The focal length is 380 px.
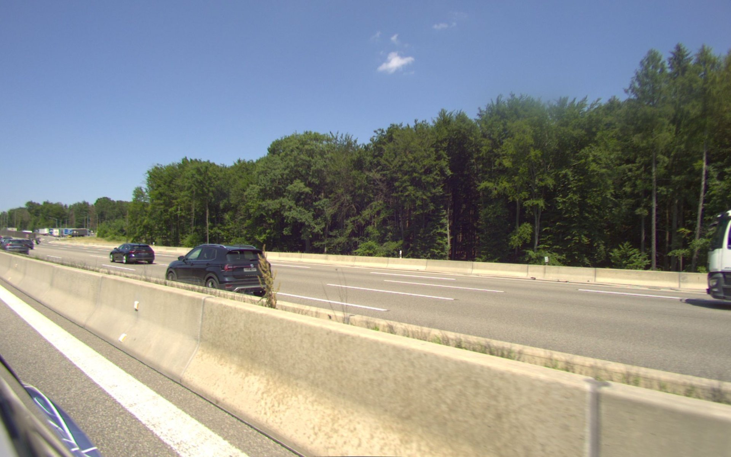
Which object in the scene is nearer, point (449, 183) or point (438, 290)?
point (438, 290)

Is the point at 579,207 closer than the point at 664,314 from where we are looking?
No

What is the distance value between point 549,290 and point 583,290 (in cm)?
187

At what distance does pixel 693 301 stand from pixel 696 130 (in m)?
36.6

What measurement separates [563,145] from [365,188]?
29.4 m

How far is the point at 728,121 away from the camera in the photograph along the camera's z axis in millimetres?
43677

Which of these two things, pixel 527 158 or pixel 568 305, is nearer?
pixel 568 305

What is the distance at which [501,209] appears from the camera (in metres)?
49.2

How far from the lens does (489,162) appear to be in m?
51.2

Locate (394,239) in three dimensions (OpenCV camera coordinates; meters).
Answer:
(5.48, 1.86, 59.57)

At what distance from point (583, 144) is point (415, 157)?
2125cm

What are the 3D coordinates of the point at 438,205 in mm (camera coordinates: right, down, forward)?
(13341, -3641, 64502)

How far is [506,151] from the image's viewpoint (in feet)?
165

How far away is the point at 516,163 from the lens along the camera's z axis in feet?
152

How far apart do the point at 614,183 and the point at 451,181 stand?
22318mm

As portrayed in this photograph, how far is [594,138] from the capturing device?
149 ft

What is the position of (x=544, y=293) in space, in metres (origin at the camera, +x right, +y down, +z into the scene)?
(7.19, 2.52, 14.80)

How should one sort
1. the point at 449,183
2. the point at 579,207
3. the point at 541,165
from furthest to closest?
the point at 449,183 > the point at 541,165 > the point at 579,207

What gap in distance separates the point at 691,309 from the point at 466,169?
49.8 metres

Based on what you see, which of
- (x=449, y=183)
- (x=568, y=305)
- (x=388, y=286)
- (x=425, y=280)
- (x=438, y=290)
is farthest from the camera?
(x=449, y=183)

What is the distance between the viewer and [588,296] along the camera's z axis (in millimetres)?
14171

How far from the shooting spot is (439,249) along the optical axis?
190ft

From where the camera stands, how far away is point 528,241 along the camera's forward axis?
51.8 m
